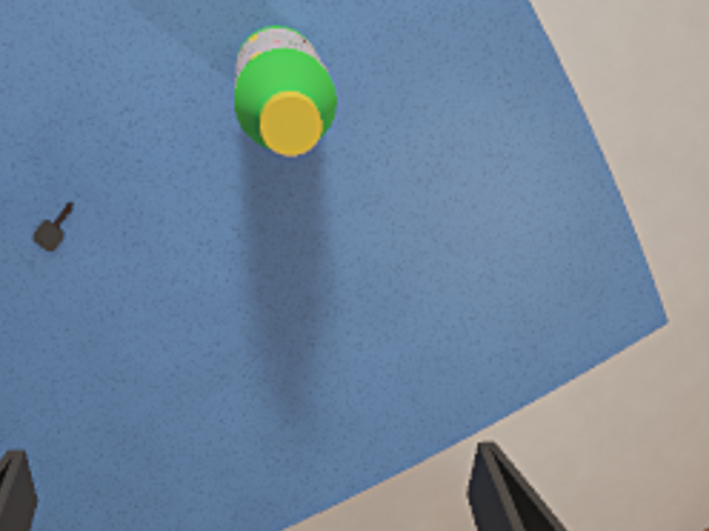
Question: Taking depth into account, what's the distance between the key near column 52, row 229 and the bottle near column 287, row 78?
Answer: Around 26.6 cm, point to point.

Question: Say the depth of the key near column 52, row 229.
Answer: Its depth is about 54.8 cm.

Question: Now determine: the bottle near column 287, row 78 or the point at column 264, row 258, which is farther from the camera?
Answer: The point at column 264, row 258 is the farther one.

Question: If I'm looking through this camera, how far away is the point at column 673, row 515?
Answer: About 204.2 cm.

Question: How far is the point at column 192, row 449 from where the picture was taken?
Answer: It's roughly 65.8 cm from the lens.

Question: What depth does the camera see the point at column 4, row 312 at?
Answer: The camera is 57.5 cm from the point at column 4, row 312.

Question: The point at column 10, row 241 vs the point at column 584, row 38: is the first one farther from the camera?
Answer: No.

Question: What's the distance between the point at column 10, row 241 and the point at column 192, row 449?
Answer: Around 25.2 cm.

